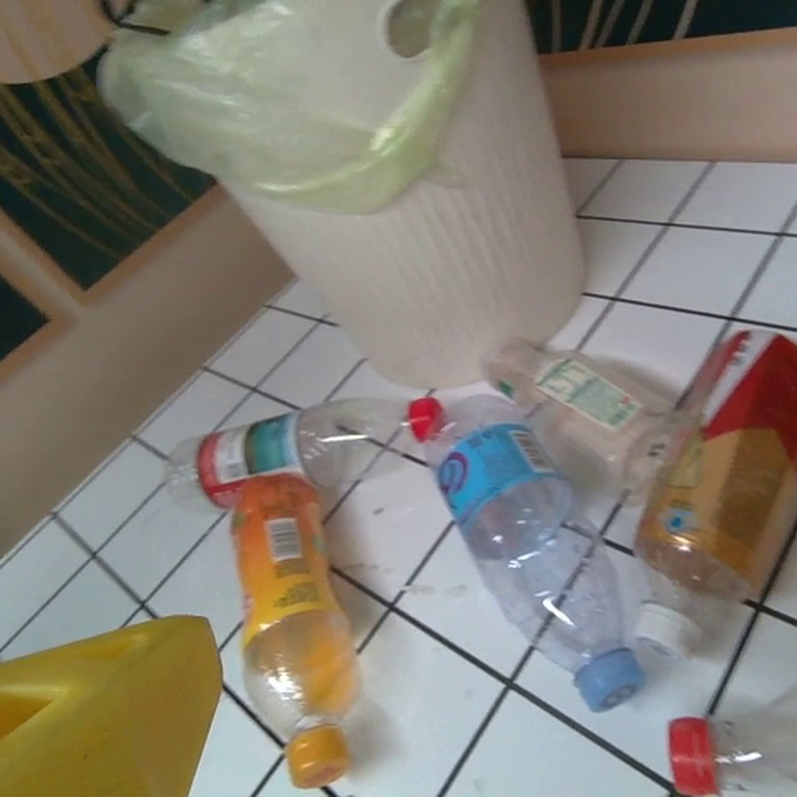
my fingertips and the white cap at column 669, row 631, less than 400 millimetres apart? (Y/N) Y
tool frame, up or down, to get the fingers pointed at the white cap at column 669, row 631 down
